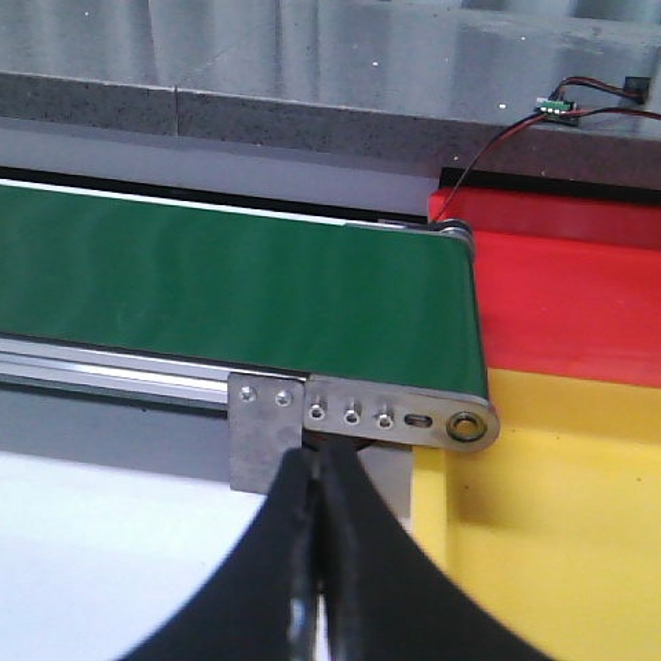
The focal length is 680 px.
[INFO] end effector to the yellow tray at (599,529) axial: 16.0 centimetres.
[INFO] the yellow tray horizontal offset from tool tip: Right by 12.7 centimetres.
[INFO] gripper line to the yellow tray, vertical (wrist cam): Down by 13.0 centimetres.
